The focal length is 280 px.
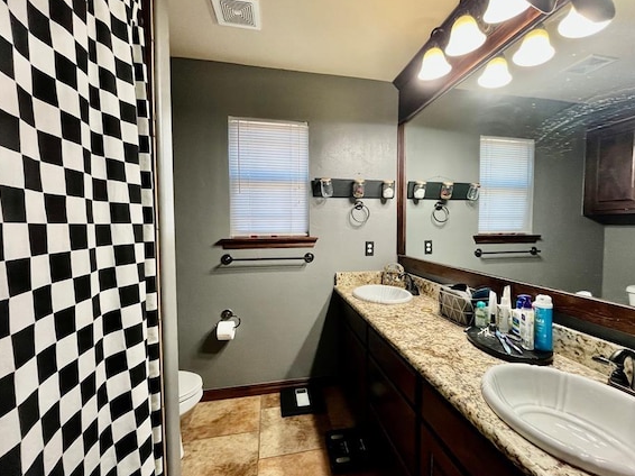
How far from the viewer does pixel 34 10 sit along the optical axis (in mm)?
497

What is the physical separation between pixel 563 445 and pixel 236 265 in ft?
6.52

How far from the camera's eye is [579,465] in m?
0.53

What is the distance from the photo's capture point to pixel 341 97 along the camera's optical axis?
2246mm

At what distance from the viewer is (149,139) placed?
2.75 feet

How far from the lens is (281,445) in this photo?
1.69 m

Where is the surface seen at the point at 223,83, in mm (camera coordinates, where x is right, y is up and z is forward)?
(-678, 1133, 2122)

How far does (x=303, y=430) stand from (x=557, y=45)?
2.42 m

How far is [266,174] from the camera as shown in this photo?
2.19 m

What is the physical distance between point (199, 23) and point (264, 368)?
237 cm

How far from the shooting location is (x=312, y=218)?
2.24 meters

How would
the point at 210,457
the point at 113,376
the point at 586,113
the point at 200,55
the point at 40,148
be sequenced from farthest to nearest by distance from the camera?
the point at 200,55
the point at 210,457
the point at 586,113
the point at 113,376
the point at 40,148

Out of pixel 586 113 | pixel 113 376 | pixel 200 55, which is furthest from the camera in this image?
pixel 200 55

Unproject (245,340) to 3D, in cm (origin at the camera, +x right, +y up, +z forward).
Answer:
(-55, -79, 220)

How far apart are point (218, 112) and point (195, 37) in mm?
447

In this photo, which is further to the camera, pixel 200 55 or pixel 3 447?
pixel 200 55

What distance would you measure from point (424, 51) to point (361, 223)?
4.13 feet

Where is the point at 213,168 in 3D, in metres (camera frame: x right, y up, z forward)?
(-0.75, 0.51, 2.12)

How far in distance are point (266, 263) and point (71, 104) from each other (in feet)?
5.55

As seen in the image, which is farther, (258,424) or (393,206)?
(393,206)

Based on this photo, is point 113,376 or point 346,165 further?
point 346,165

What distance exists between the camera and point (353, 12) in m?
1.57

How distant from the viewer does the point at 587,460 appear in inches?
20.4
